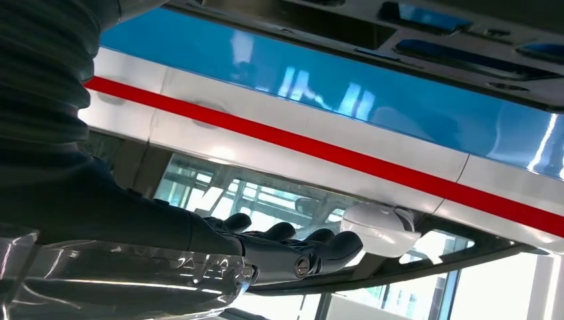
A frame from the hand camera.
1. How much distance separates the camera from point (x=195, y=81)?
34.3 inches, roughly.
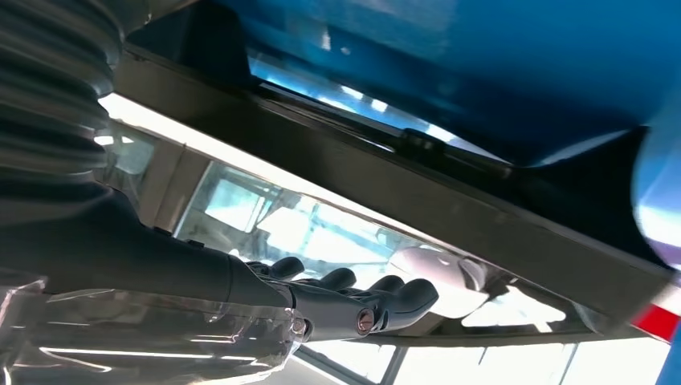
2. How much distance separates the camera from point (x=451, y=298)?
31.2 inches, roughly.
